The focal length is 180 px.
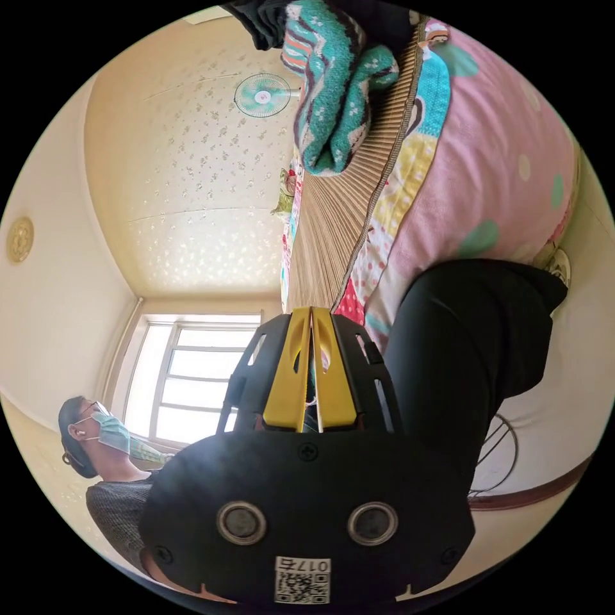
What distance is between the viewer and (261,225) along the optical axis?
6.755ft

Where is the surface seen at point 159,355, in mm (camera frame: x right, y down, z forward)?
(-2511, 698, 2404)

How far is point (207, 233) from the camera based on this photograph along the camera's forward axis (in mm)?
2004

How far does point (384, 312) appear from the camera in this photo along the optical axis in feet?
0.962

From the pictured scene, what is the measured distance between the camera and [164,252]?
2066 mm

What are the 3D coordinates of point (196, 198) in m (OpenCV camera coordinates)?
(-1.284, -1.346, 1.602)

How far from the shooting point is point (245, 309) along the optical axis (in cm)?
292.6

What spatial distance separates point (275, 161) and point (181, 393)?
322.6cm

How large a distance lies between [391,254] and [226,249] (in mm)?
2502

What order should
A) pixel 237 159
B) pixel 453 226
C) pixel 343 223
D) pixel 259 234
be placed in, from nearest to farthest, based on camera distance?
pixel 453 226 → pixel 343 223 → pixel 237 159 → pixel 259 234

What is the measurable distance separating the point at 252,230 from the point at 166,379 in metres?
2.572

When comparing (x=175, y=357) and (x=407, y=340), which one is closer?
(x=407, y=340)

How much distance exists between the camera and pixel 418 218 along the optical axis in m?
0.176

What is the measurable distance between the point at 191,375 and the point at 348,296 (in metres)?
2.874

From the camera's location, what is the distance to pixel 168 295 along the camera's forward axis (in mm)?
2711

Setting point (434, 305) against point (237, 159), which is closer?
point (434, 305)

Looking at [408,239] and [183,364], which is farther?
[183,364]

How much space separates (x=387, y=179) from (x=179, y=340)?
345.6 centimetres

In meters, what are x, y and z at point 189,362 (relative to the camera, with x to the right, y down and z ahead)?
(-1.877, 0.767, 2.458)

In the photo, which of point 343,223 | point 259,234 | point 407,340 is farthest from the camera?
point 259,234

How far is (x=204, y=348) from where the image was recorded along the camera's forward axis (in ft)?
8.671

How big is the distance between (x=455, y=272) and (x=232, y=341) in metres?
3.066

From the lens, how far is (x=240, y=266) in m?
2.526
